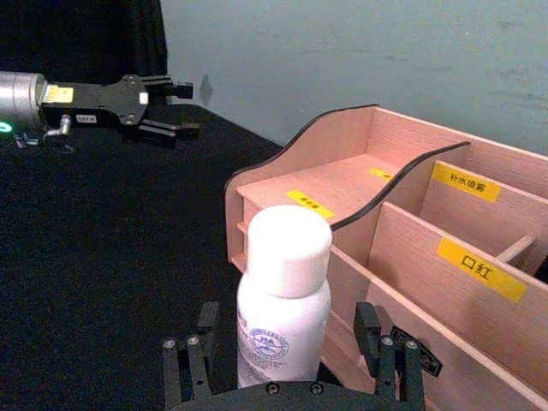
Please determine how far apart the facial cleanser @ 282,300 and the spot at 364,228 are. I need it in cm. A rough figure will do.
It comes to 12cm.
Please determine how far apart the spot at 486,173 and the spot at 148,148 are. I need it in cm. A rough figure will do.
It comes to 51cm.
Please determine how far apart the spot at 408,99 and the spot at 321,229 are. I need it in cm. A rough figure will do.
It comes to 35cm.
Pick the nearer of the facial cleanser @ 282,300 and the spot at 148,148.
The facial cleanser @ 282,300 is closest.
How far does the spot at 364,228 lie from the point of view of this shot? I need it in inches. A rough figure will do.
That's 10in.
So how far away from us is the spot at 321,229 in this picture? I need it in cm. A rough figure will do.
Depth: 14cm.
